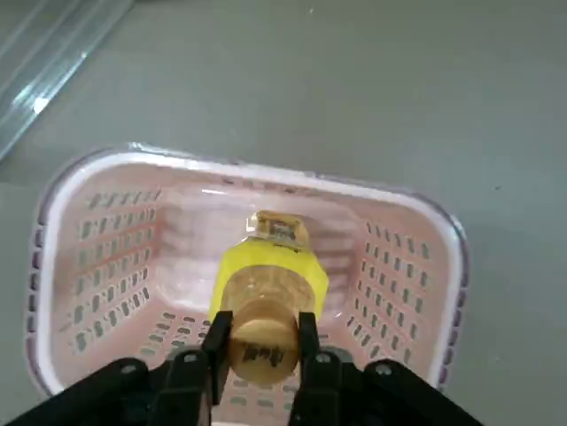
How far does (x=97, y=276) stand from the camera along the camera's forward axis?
0.279m

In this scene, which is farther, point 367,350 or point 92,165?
point 367,350

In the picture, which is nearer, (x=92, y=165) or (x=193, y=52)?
(x=92, y=165)

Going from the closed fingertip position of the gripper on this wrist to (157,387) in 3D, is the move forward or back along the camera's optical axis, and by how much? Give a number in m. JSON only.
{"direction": "back", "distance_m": 0.054}

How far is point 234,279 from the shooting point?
169mm

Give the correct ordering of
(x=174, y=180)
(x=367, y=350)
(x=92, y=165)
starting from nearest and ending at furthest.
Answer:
(x=92, y=165), (x=367, y=350), (x=174, y=180)

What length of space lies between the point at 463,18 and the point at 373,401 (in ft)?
1.459

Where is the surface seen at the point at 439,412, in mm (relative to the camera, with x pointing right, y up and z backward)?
(38, -48, -84)

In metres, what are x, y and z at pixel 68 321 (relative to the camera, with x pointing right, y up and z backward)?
(-0.158, -0.076, -0.249)

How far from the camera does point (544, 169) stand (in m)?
0.420

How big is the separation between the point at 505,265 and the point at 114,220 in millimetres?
451

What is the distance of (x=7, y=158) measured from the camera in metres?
0.378

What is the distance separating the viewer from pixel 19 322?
0.403m

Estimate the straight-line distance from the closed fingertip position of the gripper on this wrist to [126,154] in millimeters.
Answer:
146

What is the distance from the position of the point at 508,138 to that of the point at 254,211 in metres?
0.319

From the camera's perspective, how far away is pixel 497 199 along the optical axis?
0.421 meters

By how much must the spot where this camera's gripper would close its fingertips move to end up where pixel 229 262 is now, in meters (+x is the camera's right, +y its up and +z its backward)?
(-0.021, 0.028, -0.023)

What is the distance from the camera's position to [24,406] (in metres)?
0.416

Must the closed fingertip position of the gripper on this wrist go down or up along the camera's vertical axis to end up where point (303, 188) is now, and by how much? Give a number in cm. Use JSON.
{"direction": "up", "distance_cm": 7.1}

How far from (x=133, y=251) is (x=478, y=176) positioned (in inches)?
15.85

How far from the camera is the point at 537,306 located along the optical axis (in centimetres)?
44.2

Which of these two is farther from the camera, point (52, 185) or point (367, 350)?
point (367, 350)

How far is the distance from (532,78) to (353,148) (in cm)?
23.1

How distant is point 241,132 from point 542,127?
36.3 cm

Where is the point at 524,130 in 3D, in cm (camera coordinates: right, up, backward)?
(29.0, 10.6, -41.2)

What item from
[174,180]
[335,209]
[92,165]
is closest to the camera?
[92,165]

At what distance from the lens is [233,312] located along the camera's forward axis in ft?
0.479
